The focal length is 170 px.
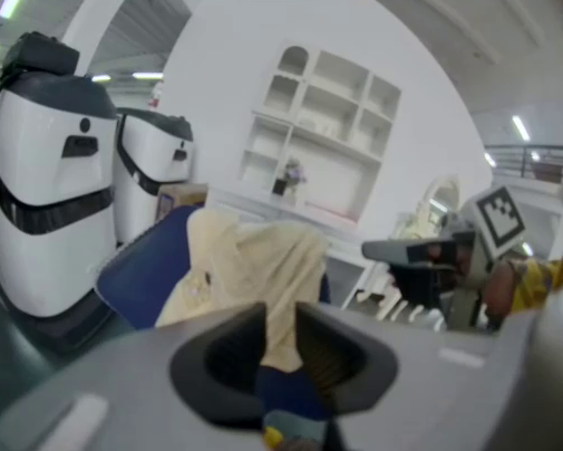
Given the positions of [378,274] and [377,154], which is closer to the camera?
[377,154]

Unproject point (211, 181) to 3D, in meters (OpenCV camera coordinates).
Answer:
(-0.601, -0.376, 1.340)

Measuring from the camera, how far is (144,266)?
221mm

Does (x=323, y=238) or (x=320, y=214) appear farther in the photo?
(x=320, y=214)

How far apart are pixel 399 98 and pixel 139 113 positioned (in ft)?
5.799

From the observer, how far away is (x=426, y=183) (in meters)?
1.329

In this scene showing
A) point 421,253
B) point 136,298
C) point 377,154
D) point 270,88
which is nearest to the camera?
point 421,253

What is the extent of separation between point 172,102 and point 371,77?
65.66 inches

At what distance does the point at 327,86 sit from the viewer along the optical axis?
1121mm

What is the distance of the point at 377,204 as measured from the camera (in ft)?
4.569

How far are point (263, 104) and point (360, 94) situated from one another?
73.8 cm

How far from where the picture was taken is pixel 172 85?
3.551 feet

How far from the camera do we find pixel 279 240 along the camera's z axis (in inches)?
8.47

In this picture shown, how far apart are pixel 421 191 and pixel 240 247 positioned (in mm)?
1872

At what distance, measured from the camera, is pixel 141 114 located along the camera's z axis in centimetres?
66.4

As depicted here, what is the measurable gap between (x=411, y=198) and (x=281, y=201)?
131.7 centimetres

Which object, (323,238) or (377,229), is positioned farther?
(377,229)

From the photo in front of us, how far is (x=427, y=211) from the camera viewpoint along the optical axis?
4.384 feet

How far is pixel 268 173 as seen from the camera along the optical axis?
52.53 inches

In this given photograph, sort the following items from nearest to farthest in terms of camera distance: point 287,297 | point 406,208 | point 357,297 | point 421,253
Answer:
point 421,253
point 287,297
point 406,208
point 357,297

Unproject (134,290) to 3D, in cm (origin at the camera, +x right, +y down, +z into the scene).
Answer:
(-24.5, 11.1, 21.6)

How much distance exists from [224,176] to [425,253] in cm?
141.5

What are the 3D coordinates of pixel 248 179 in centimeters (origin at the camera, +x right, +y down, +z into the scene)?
(-27.8, -38.5, 134.5)
